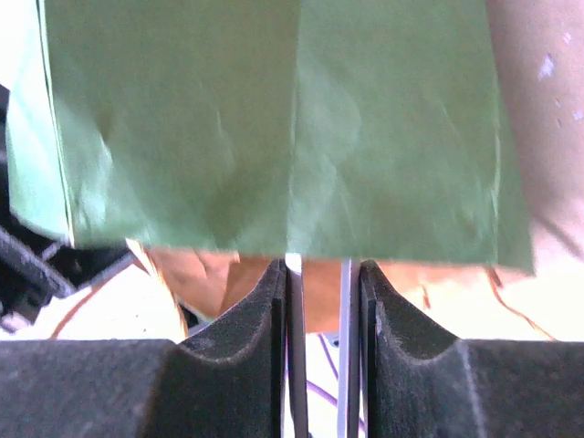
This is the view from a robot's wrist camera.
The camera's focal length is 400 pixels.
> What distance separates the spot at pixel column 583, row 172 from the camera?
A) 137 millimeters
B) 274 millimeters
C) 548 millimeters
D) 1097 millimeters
A
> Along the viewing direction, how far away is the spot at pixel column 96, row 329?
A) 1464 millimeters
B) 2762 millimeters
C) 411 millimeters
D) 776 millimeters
C
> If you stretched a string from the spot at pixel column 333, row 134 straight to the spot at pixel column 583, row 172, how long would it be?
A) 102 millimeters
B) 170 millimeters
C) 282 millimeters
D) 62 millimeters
A
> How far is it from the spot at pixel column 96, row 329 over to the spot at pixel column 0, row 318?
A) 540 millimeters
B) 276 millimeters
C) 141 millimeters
B
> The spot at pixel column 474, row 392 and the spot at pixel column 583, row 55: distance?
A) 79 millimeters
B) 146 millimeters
B
